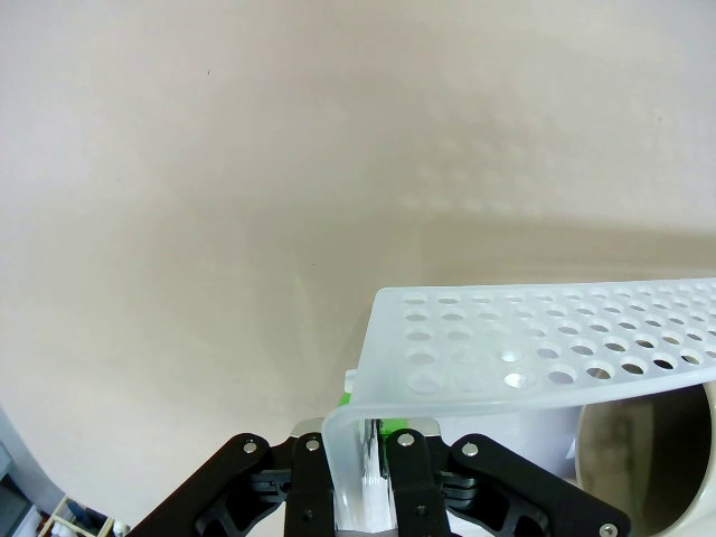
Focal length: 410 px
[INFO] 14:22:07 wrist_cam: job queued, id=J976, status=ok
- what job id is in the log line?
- The job id is J976.
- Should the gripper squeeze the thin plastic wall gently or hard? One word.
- Gently
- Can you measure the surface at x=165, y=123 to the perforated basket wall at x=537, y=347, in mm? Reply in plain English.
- distance from the surface at x=165, y=123 to the perforated basket wall at x=537, y=347 is roughly 164 mm
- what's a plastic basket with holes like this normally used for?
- Storing and organizing small items
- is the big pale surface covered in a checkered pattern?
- No, it's plain.
